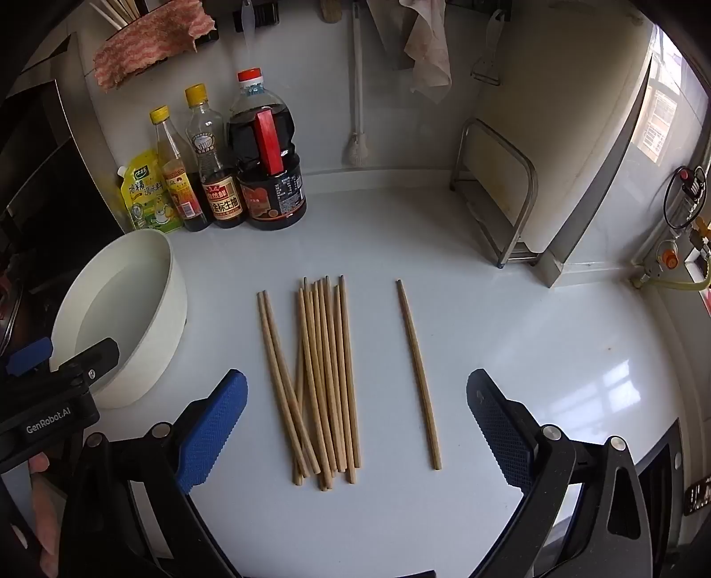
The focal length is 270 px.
Looking at the basin at pixel (173, 303) and the metal rack at pixel (497, 200), the camera sits closer to the basin.
Point (238, 110) appears at a camera distance of 271 millimetres.
The depth at point (367, 122) is 384 millimetres.
The distance between the lens and point (249, 350) is 304 millimetres.
From the viewpoint of this photo, point (401, 487) is 218 millimetres away.
Point (541, 353) appears at a camera distance of 293 millimetres.
Point (185, 508) lies at roughly 39 millimetres from the camera.
